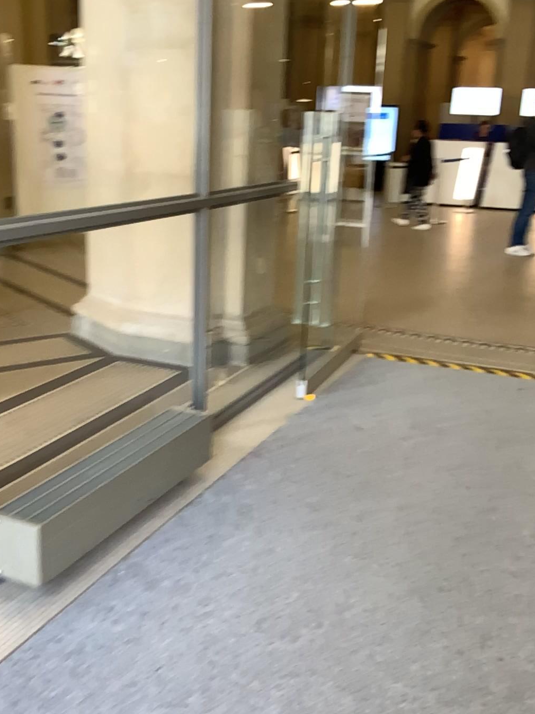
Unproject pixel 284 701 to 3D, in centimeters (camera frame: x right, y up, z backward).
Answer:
(5, -93, -226)

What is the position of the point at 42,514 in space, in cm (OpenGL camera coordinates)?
(-72, -51, -269)

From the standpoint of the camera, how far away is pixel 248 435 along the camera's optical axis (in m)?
4.22

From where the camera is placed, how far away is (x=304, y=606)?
2.72 metres

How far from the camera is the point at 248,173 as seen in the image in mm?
4758

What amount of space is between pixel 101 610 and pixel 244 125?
2.90 meters

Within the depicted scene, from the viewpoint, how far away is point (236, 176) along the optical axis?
4.68 meters

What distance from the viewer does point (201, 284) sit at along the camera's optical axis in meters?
4.01

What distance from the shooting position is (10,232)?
2582 mm

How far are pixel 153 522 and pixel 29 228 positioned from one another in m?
1.23

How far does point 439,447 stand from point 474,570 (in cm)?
120

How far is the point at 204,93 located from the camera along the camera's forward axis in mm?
3756

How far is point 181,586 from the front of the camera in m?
2.80

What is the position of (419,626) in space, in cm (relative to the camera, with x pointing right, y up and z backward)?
(47, -84, -264)

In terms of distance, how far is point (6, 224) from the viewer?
2588 mm

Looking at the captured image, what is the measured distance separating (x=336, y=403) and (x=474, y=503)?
130 centimetres
